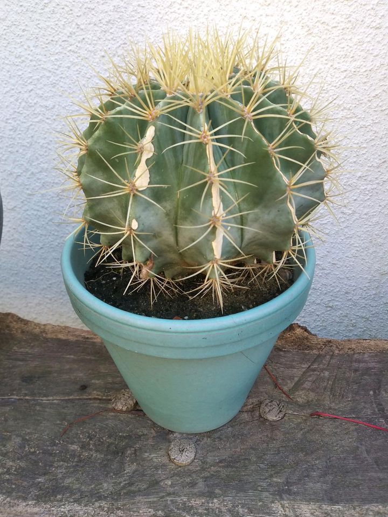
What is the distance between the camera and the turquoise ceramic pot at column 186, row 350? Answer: Estimated at 55.6 centimeters.
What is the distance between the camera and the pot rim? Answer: Estimated at 54.4 centimeters.
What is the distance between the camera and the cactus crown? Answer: Estimated at 51.8 centimeters.
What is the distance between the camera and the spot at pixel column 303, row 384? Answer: Estimated at 71.4 centimeters.
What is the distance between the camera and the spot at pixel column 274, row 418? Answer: Estimated at 67.5 centimeters.
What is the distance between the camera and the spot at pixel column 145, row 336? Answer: Estimated at 55.3 centimeters.
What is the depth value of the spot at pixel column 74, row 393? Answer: The depth is 71.4 centimeters.
